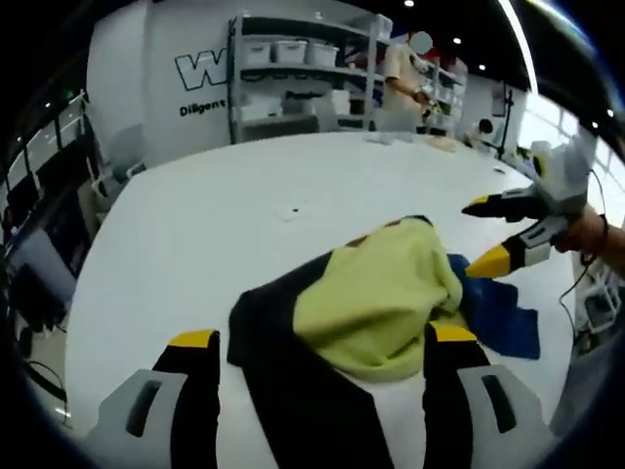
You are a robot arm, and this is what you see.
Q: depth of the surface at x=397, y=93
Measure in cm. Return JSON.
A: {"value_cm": 110.9}
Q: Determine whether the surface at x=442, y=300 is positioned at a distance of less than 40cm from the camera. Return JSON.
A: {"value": true}
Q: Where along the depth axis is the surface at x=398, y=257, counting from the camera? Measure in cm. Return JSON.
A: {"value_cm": 20.7}
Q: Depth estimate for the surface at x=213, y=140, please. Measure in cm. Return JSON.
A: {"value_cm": 200.4}
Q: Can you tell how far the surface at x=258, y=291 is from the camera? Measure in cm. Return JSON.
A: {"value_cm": 21.0}
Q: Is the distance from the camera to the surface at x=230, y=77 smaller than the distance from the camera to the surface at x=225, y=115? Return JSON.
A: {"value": true}
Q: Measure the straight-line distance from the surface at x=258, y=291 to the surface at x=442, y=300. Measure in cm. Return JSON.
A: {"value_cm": 19.0}
